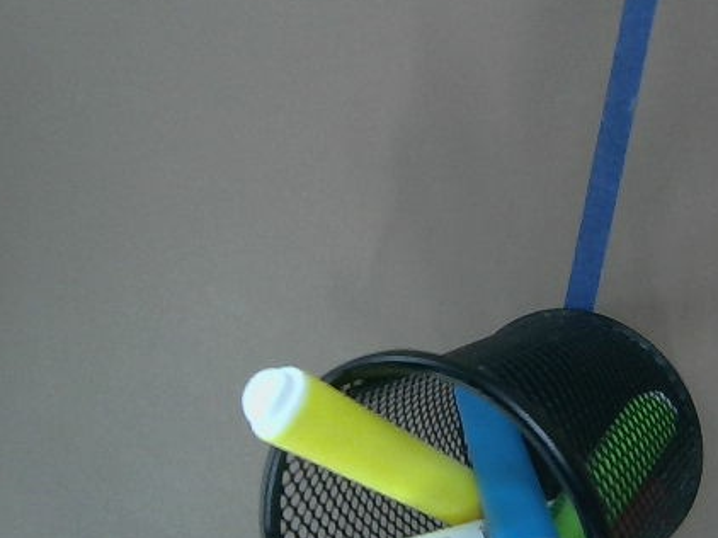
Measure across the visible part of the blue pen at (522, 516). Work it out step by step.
Actual size ≈ 1.4 cm
Edge pixels: (488, 530), (546, 507)
Size in pixels = √((546 − 488)² + (530 − 507)²) = 62 px
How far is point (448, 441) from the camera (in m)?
0.235
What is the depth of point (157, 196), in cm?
34.0
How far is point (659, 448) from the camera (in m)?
0.207
